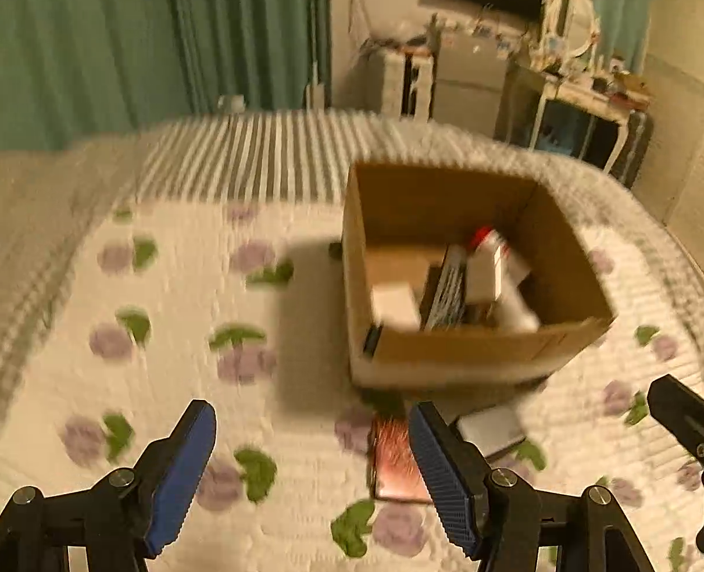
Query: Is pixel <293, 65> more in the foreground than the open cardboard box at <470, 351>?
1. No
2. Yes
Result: 1
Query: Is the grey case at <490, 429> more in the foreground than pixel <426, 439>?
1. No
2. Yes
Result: 1
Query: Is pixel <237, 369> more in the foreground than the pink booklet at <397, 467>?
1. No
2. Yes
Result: 1
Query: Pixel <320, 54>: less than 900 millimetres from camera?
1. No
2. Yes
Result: 1
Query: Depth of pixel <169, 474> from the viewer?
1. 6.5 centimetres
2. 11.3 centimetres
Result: 1
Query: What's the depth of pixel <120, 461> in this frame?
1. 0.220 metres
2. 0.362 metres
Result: 1
